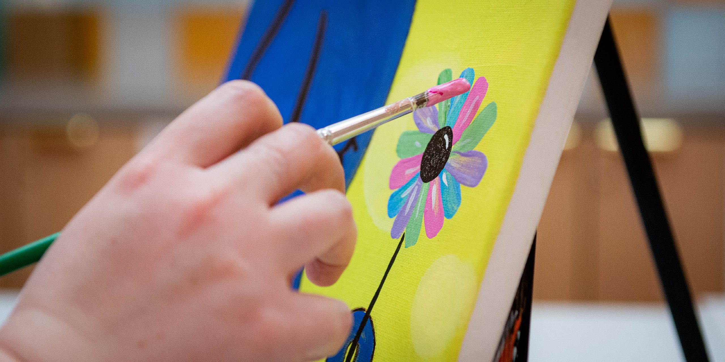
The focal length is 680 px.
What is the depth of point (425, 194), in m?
0.259
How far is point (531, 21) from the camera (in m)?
0.232
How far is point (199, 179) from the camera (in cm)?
17.7
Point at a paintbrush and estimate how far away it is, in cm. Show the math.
Pixel: (391, 111)
Endpoints: (322, 137), (470, 84)
Apparent span = √((470 - 322)² + (137 - 84)²) = 157 px
Actual span ≈ 5.3 cm
Depth = focal length × actual span / apparent span = 680 × 5.3 / 157 = 23.0 cm
